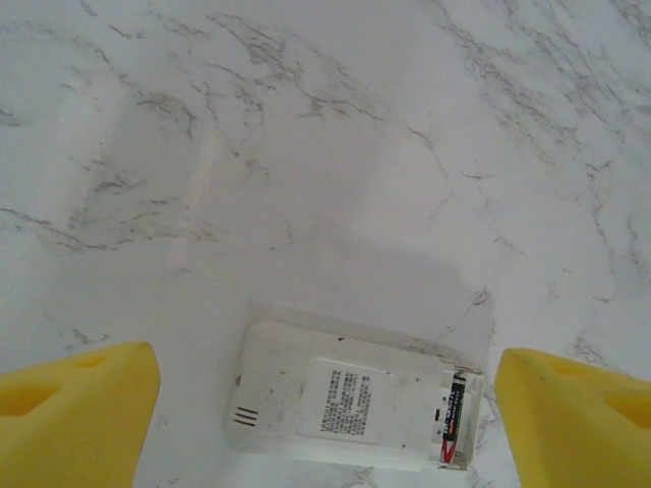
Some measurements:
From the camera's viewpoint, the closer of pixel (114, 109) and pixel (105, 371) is pixel (105, 371).
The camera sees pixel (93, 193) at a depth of 6.3 inches.
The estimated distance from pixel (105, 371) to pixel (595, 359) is 11.4 inches.
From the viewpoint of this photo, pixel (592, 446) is 2.5 inches away.
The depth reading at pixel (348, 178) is 8.1 inches.
